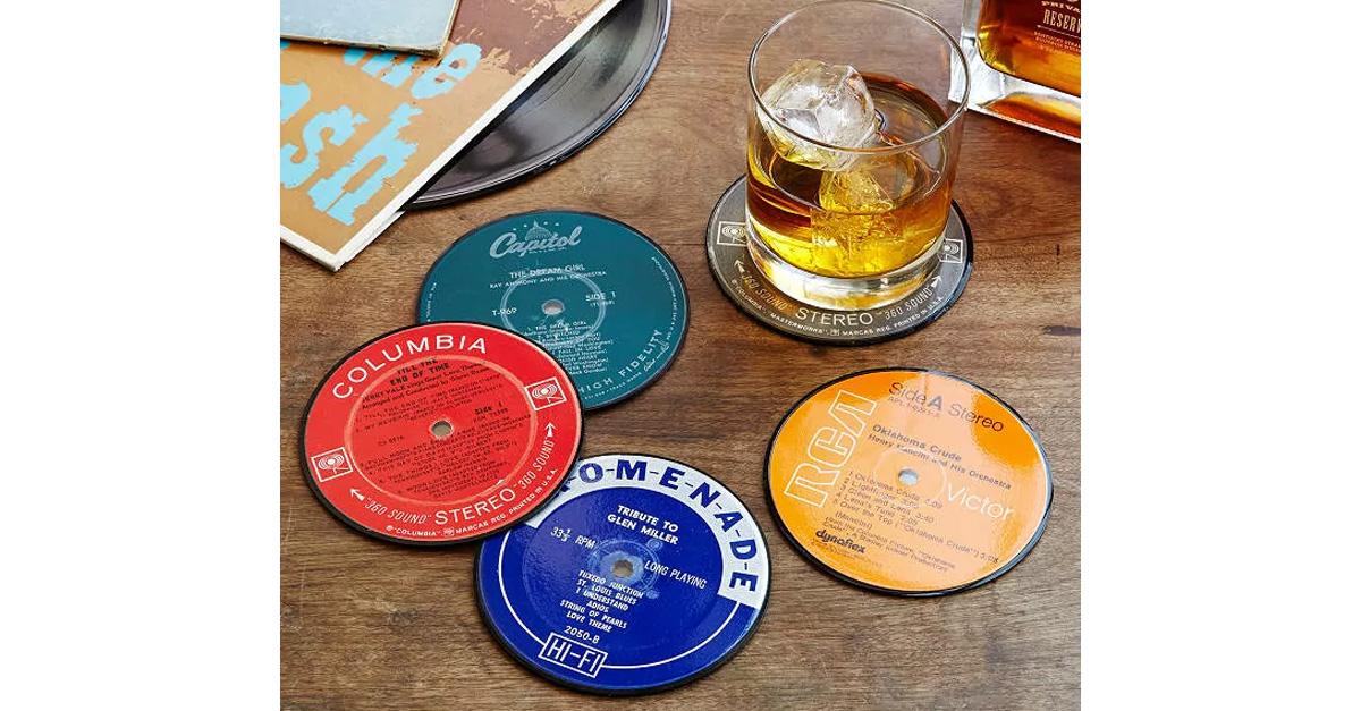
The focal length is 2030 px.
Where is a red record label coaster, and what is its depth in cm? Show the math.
Pixel: (441, 432)
Edges: (302, 456), (580, 407)
Apparent size = sqrt((580 - 302)^2 + (456 - 407)^2) = 282 px
True size: about 10.3 cm
Distance from the camera = focal length * true size / apparent size = 2030 * 10.3 / 282 = 74.1 cm
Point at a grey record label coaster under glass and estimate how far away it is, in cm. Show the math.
Pixel: (817, 316)
Edges: (710, 268), (955, 299)
Apparent size = sqrt((955 - 710)^2 + (299 - 268)^2) = 247 px
True size: about 9.6 cm
Distance from the camera = focal length * true size / apparent size = 2030 * 9.6 / 247 = 78.9 cm
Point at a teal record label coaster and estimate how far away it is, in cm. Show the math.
Pixel: (569, 296)
Edges: (436, 261), (683, 333)
Apparent size = sqrt((683 - 436)^2 + (333 - 261)^2) = 257 px
True size: about 10.0 cm
Distance from the camera = focal length * true size / apparent size = 2030 * 10.0 / 257 = 79.0 cm
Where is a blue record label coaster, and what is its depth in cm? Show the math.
Pixel: (626, 577)
Edges: (482, 608), (764, 550)
Apparent size = sqrt((764 - 482)^2 + (608 - 550)^2) = 288 px
True size: about 9.9 cm
Distance from the camera = focal length * true size / apparent size = 2030 * 9.9 / 288 = 69.8 cm
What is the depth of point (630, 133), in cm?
85.3
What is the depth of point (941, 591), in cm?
70.0
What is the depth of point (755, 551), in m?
0.708
